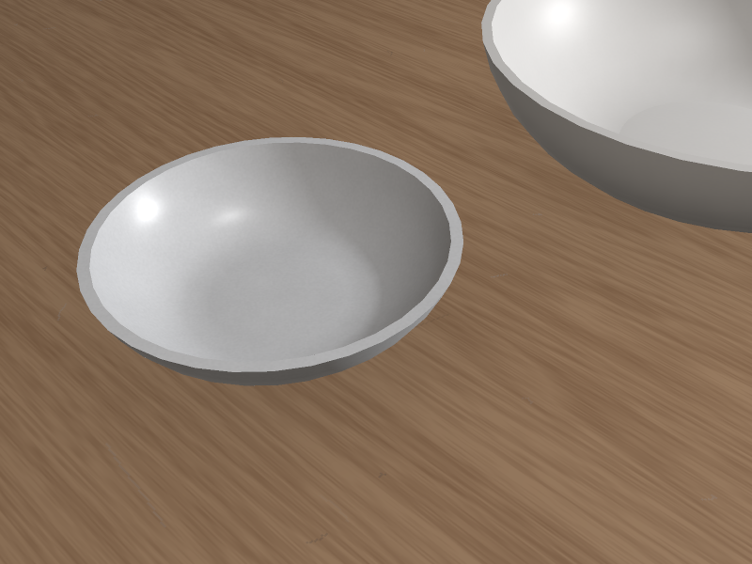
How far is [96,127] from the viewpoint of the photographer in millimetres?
314

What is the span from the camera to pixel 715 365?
8.63 inches

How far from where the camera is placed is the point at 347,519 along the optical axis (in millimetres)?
188

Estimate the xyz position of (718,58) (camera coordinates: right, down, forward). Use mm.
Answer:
(121, -79, 320)

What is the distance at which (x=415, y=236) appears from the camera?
0.786 feet

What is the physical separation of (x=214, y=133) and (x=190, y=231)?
0.069m

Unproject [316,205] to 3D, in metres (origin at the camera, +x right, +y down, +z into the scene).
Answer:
(-0.017, -0.022, 0.259)

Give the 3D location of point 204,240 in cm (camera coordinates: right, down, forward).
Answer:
(-4.8, -1.2, 25.1)

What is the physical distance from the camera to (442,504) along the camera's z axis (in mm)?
190

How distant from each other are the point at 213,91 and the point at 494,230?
129 mm

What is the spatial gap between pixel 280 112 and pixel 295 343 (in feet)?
0.403

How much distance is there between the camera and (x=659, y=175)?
0.219m

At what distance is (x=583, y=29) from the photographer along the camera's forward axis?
1.036 feet

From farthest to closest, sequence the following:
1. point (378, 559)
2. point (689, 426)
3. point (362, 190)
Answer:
point (362, 190) > point (689, 426) > point (378, 559)

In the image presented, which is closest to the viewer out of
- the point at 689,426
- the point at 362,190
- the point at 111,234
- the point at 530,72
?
the point at 689,426

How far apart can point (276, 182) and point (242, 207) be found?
1.2cm

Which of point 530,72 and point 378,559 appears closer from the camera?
point 378,559

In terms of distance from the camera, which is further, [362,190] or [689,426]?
[362,190]

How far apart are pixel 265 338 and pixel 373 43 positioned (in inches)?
6.91

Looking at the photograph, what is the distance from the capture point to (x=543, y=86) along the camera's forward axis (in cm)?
29.6

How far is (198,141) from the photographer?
30.5 centimetres

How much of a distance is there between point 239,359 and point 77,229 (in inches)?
3.21

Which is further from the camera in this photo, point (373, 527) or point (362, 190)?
point (362, 190)
